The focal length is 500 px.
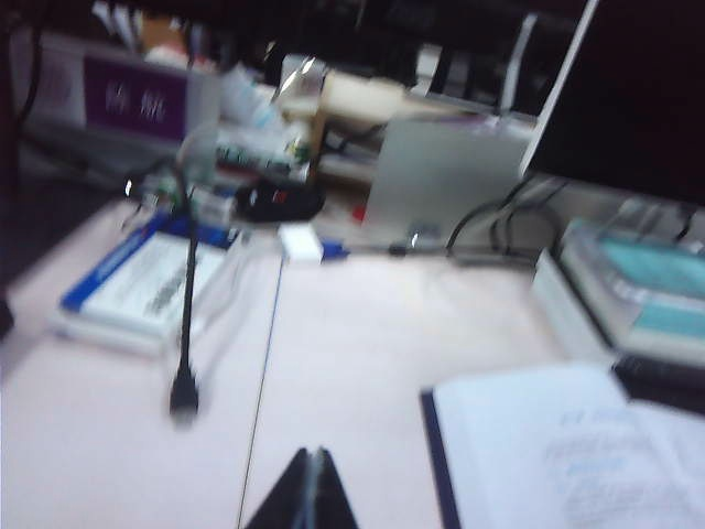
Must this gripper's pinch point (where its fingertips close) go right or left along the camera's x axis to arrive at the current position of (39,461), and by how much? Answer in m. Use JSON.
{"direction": "left", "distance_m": 0.200}

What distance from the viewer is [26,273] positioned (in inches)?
18.08

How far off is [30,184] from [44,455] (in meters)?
0.35

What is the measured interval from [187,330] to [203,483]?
4.64 inches

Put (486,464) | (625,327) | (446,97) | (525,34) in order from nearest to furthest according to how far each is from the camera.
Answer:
(486,464) → (625,327) → (525,34) → (446,97)

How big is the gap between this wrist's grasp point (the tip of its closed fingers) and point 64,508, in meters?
0.29

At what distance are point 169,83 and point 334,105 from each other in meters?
0.20

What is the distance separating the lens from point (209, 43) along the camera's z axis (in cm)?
63.4

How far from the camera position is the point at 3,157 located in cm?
52.8

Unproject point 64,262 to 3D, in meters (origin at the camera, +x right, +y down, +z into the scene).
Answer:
(-0.287, -0.003, 0.485)

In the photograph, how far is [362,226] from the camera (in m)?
0.67

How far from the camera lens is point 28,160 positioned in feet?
1.89

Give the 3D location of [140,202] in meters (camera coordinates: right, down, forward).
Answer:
(-0.264, -0.076, 0.598)

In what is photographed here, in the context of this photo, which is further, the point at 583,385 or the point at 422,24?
the point at 422,24

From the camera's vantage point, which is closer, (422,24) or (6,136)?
(6,136)

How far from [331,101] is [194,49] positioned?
17.9cm

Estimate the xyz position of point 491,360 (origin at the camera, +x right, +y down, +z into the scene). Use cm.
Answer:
(13.3, 9.7, 51.1)

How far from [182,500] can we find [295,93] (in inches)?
26.93

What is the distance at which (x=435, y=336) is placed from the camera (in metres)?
0.52

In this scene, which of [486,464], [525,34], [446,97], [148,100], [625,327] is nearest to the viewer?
[486,464]

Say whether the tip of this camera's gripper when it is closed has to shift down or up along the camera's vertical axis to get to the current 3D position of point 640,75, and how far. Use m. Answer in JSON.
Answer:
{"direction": "up", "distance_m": 0.194}

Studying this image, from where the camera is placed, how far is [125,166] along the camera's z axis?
59.8 centimetres

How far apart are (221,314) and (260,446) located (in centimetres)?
15.0

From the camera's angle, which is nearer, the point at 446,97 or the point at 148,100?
the point at 148,100

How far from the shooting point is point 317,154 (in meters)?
0.67

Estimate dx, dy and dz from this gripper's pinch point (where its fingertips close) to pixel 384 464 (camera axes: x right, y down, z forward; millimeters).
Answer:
(27, 113, 286)

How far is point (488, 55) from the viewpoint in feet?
2.36
